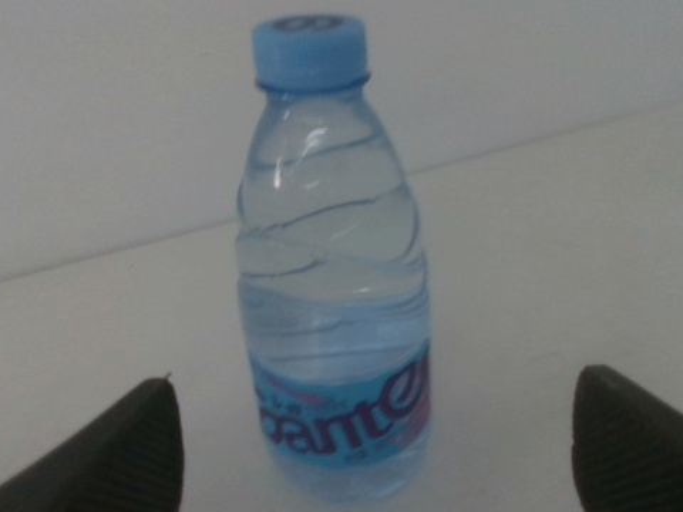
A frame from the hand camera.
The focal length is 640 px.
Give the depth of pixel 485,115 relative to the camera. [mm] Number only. 494
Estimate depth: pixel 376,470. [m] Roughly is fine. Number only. 0.25
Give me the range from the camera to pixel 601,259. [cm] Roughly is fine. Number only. 39
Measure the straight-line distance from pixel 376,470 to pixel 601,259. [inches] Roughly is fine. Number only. 9
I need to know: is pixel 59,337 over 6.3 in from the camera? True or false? true
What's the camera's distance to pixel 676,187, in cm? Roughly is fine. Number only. 46
